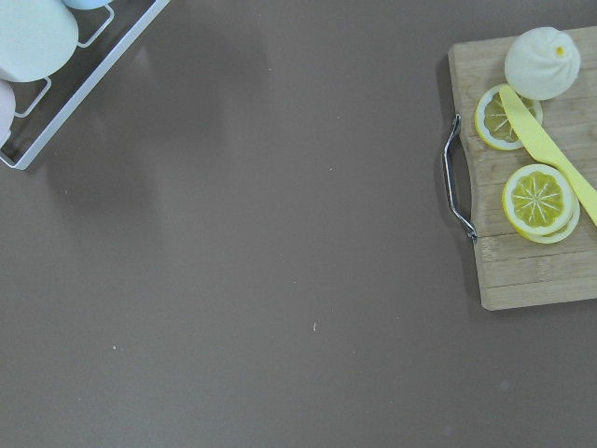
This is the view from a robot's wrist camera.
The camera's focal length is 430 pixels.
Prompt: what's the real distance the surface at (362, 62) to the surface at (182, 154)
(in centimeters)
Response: 18.9 centimetres.

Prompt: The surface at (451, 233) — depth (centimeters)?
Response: 39.8 centimetres.

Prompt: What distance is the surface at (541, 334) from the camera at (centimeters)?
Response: 39.3 centimetres.

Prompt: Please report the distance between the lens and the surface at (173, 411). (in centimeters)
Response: 40.3 centimetres.

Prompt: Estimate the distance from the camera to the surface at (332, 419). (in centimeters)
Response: 39.8 centimetres.

